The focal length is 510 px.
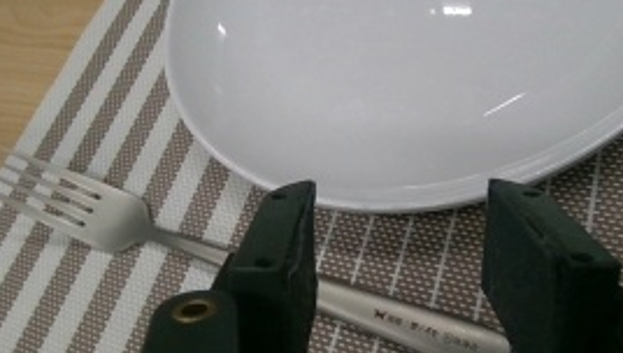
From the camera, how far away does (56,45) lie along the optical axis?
266 millimetres

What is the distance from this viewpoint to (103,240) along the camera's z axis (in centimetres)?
19.5

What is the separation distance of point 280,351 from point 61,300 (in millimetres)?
147

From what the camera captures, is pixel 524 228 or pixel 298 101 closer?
pixel 524 228

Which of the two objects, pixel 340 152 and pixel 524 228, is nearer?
pixel 524 228

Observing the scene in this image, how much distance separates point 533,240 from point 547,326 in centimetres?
1.3

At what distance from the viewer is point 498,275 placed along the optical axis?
0.291 ft

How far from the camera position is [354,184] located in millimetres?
155

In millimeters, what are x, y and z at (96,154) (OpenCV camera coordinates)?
(-89, -9, 220)

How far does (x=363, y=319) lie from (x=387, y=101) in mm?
77

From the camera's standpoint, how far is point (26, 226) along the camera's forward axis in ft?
0.706

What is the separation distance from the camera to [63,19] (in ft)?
0.901

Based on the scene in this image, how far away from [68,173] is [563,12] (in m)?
0.201

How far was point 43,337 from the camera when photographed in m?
0.187

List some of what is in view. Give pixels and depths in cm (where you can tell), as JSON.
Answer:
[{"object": "white plate", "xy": [449, 47], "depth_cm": 17.9}, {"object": "fork", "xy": [217, 249]}]

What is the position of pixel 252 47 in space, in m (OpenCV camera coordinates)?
(-0.023, -0.052, 0.209)

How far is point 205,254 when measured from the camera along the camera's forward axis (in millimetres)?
173

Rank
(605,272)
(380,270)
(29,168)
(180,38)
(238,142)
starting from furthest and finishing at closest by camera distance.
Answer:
1. (29,168)
2. (180,38)
3. (238,142)
4. (380,270)
5. (605,272)
